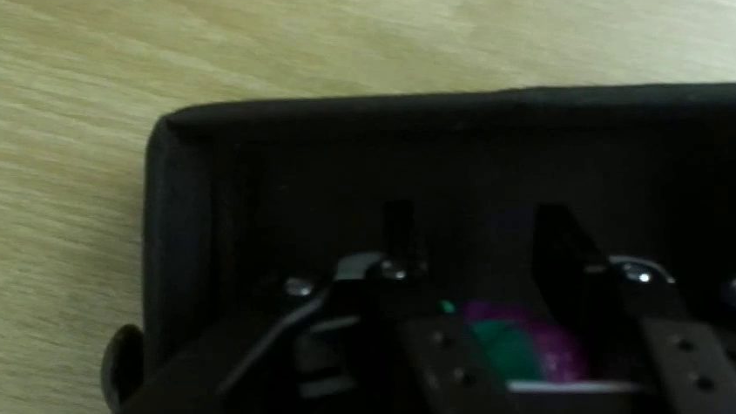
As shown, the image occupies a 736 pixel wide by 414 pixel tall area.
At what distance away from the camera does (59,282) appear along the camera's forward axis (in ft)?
0.685

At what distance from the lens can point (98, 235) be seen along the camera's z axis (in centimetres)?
20.7

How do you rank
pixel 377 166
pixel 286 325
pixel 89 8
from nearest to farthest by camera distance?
pixel 286 325, pixel 377 166, pixel 89 8

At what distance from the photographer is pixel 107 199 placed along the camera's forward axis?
0.206m

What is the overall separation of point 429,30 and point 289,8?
1.78 inches

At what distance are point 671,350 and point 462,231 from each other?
0.281 ft

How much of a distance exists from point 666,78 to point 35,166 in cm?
20.4

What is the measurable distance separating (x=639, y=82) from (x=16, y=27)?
19.9 centimetres

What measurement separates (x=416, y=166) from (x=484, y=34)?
5.6cm

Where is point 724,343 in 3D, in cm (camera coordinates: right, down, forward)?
(6.4, 2.4, 11.7)

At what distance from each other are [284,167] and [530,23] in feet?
0.303

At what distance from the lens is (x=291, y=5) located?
7.86 inches

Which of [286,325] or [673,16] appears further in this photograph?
[673,16]

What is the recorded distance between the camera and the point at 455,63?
0.663 feet

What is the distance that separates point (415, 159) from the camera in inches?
6.93

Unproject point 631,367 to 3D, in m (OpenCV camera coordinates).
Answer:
(0.043, 0.026, 0.107)

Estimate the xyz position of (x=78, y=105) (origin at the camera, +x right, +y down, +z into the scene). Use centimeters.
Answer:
(-9.2, -3.3, 20.2)

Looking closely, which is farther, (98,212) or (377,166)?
(98,212)

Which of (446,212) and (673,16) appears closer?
(446,212)

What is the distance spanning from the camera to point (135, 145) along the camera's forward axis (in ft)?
0.670

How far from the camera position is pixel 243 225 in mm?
174

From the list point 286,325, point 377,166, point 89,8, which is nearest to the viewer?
point 286,325

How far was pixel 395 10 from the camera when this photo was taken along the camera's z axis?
0.656 ft
